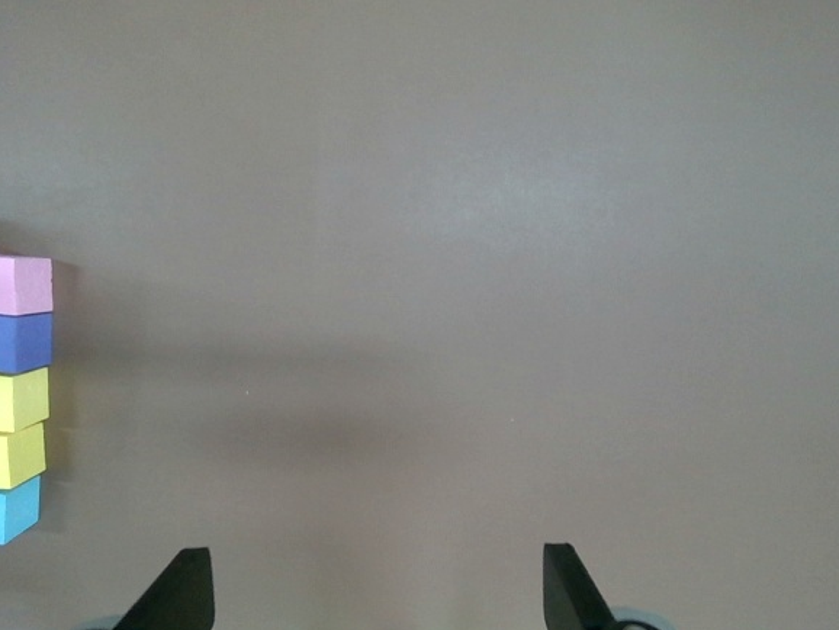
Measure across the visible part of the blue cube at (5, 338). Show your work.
True size ~ 6.1 cm
Opposite edges: (5, 372), (6, 315)
Apparent size = sqrt((6 - 5)**2 + (372 - 315)**2) = 57 px
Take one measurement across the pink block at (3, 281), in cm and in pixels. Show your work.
True size ~ 6.0 cm
Opposite edges: (2, 314), (4, 256)
Apparent size = sqrt((4 - 2)**2 + (314 - 256)**2) = 58 px
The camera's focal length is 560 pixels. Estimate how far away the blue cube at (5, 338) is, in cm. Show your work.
Depth = focal length * true size / apparent size = 560 * 6.1 / 57 = 59.9 cm
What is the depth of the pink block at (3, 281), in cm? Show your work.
Depth = focal length * true size / apparent size = 560 * 6.0 / 58 = 57.9 cm
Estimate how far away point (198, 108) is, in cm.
60.6
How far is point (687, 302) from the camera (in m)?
0.635
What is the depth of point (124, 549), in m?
0.693
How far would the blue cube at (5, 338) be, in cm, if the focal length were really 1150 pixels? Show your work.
Depth = focal length * true size / apparent size = 1150 * 6.1 / 57 = 123.1 cm
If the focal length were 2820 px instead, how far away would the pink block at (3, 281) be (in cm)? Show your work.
Depth = focal length * true size / apparent size = 2820 * 6.0 / 58 = 291.7 cm
